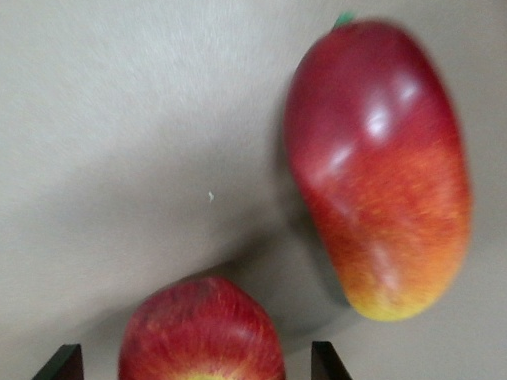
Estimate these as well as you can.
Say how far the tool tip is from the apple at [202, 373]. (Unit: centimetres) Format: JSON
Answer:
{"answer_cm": 2.3}
